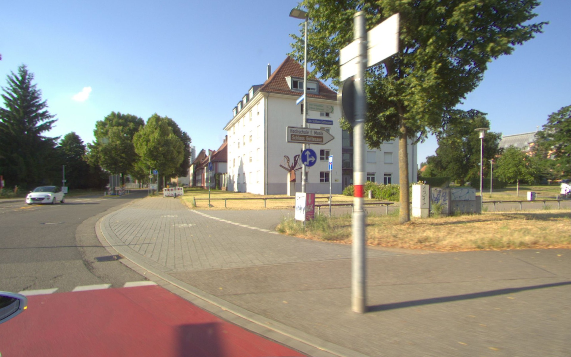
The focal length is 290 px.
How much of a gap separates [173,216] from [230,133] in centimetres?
4202

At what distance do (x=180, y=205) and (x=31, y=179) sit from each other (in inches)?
1420

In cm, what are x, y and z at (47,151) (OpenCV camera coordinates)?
(-3577, -466, 4376)

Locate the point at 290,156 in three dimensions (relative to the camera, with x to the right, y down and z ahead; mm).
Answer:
(529, -3212, 35375)

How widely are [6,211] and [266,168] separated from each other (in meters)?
22.6

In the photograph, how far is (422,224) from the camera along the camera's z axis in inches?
404

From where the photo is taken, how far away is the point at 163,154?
41533mm

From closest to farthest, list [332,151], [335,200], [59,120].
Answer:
1. [335,200]
2. [332,151]
3. [59,120]

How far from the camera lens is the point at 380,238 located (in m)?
7.79

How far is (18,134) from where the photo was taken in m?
41.6

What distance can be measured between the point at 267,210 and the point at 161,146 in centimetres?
2780

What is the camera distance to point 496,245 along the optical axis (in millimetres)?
6710

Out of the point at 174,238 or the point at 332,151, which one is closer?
the point at 174,238

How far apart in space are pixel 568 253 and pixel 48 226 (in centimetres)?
1547

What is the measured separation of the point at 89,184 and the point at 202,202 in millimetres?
56795

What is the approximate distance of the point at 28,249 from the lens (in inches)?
272

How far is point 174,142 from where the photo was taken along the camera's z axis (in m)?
40.8

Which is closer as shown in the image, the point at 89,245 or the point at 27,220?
the point at 89,245

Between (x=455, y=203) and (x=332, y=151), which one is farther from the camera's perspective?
(x=332, y=151)

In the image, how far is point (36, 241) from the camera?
7.82 metres

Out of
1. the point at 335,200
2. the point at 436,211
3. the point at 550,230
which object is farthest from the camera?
the point at 335,200

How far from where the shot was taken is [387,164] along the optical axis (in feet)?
134

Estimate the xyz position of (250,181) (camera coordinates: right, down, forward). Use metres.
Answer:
(-4.88, -0.30, 40.61)
